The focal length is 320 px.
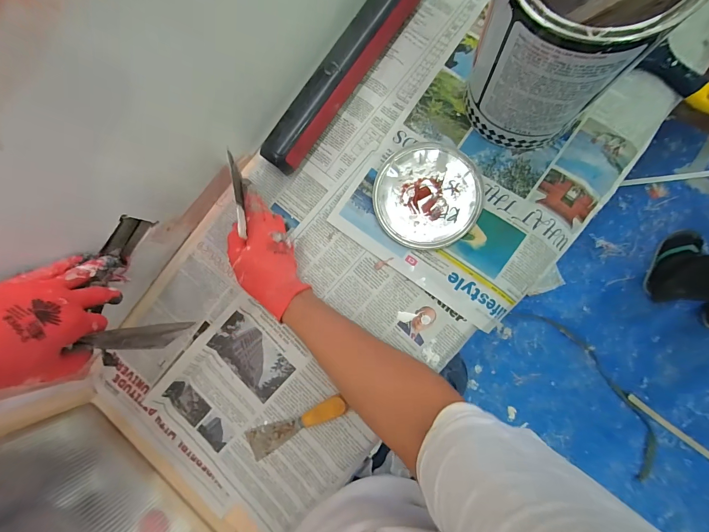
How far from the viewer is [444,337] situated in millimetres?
449

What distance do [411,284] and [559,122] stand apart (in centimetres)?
26.9

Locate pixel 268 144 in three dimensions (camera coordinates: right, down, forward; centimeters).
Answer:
(-12.1, -17.1, 44.7)

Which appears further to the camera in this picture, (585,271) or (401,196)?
(585,271)

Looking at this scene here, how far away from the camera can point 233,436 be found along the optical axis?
0.487 metres

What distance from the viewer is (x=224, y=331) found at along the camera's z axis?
0.492 m

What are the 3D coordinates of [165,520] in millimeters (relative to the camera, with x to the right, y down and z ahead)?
(-295, 397, 494)

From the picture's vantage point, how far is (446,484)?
25.3cm

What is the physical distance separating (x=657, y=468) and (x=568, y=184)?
142.8 cm

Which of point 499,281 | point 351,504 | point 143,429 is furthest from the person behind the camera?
point 143,429

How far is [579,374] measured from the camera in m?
1.223

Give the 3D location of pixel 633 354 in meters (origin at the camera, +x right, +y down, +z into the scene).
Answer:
(1.052, 0.333, 1.193)

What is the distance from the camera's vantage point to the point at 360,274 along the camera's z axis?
472 millimetres

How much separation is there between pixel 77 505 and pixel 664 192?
6.227 feet

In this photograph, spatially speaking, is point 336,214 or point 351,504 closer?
point 351,504

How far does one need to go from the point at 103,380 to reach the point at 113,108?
0.448 meters

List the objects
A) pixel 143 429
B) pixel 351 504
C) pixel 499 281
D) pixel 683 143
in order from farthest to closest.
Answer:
1. pixel 683 143
2. pixel 143 429
3. pixel 499 281
4. pixel 351 504

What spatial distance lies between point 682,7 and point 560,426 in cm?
141.1

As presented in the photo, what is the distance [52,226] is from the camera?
1.113 ft

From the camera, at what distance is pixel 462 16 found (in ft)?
1.538

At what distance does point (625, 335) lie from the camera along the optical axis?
1.214 meters

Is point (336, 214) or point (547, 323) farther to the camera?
point (547, 323)

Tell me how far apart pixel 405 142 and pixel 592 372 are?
1.266m
